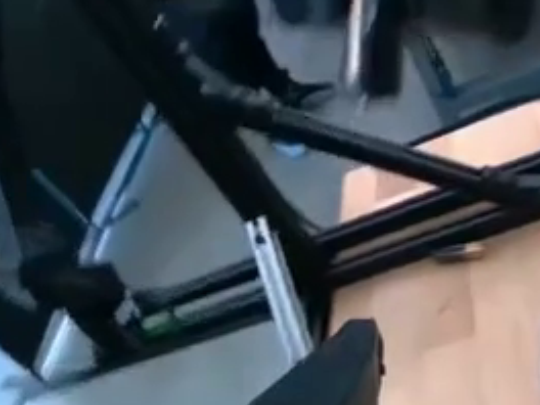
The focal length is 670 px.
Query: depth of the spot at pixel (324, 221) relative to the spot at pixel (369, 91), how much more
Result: 580 mm
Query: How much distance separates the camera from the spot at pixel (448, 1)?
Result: 165 mm
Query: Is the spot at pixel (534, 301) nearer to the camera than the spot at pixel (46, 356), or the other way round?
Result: The spot at pixel (534, 301)
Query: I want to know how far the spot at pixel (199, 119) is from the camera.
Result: 560 mm
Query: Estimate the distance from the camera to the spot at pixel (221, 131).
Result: 568 mm
